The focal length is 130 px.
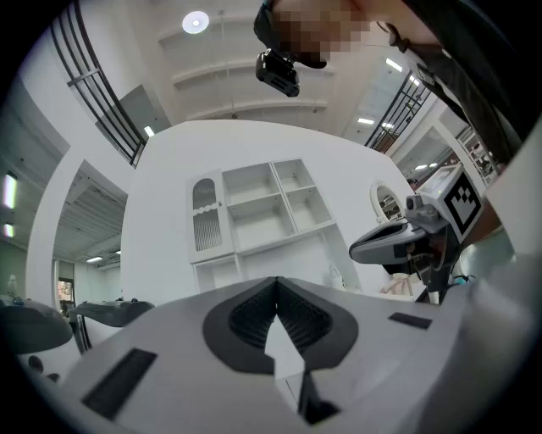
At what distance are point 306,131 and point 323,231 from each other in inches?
56.77

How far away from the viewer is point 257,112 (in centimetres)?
353.5

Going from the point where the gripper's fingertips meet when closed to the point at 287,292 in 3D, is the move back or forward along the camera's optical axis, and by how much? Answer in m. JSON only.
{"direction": "back", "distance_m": 0.019}

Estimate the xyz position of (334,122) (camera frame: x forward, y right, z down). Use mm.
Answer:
(4188, 2481, -3771)

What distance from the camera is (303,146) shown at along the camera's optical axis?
145.3cm

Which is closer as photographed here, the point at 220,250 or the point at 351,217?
the point at 220,250

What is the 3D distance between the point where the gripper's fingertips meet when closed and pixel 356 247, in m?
0.13

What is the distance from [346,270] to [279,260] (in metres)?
0.51

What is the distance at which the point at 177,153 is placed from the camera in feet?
4.32

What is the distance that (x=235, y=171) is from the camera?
0.98 metres

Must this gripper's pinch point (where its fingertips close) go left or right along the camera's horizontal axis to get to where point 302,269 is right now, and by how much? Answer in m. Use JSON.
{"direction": "right", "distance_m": 0.229}

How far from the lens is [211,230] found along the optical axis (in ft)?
2.47

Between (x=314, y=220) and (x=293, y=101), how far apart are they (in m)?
4.70

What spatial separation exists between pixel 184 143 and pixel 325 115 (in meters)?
5.22

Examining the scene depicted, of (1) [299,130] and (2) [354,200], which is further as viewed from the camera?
(1) [299,130]

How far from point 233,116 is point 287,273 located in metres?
4.63

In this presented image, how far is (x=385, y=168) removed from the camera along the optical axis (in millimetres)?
1490

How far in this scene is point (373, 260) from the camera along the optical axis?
0.14 metres

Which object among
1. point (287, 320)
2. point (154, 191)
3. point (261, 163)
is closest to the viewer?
point (287, 320)

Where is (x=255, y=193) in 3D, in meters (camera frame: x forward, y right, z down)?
(1.156, -0.160, -0.202)

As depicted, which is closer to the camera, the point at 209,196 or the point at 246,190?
the point at 209,196

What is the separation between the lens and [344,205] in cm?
117.1

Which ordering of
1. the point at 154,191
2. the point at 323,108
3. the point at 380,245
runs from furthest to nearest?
the point at 323,108, the point at 154,191, the point at 380,245

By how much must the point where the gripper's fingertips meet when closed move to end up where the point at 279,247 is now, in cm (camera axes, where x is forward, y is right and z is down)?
(88.9, 4.3, 19.8)

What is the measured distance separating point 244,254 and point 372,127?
23.247 feet

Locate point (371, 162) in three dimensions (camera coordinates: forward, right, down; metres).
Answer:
(1.488, 1.419, -0.768)

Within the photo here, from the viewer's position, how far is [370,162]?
1483 millimetres
